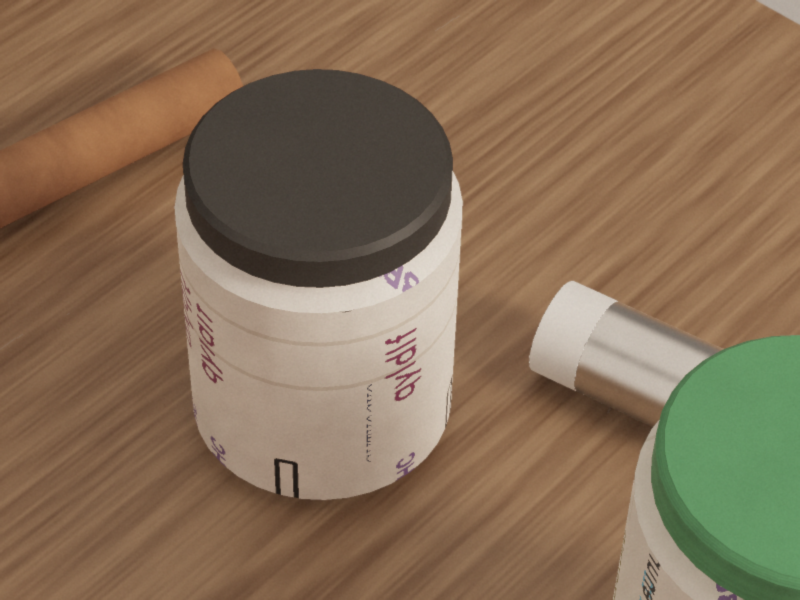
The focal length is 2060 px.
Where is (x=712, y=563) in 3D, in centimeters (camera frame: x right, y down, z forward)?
(7.5, 6.3, 49.3)

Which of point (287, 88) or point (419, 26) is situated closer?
point (287, 88)

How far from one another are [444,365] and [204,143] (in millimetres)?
106

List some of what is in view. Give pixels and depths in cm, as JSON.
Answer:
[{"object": "battery", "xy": [614, 352], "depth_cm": 66.4}]

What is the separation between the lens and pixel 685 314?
28.14 inches

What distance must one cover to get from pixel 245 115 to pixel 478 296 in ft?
0.47

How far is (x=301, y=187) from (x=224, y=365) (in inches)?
2.55

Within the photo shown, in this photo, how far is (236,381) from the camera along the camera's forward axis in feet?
2.04

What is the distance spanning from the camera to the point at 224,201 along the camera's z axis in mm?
585

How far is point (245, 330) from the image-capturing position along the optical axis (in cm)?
59.8

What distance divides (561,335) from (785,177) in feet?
0.46

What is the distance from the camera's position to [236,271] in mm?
589

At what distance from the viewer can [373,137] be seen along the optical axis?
1.978 feet

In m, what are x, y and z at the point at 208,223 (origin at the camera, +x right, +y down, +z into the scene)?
(-0.054, -0.022, 0.583)

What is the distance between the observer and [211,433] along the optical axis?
656 mm

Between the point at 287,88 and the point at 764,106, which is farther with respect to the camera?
the point at 764,106

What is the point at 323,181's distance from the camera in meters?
0.59

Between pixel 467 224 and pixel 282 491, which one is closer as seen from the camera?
pixel 282 491
